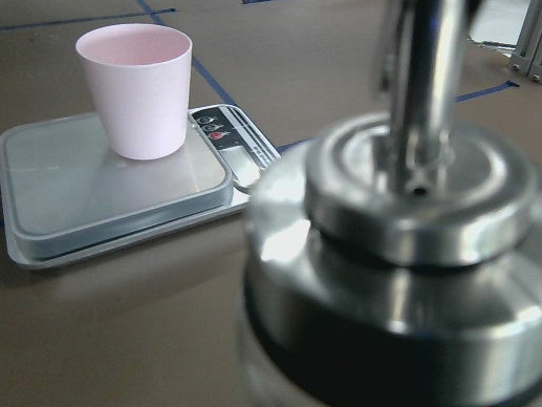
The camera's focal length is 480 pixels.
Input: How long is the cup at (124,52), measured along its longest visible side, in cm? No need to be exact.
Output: Probably 10 cm.
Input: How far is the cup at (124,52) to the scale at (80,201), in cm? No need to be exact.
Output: About 12 cm.
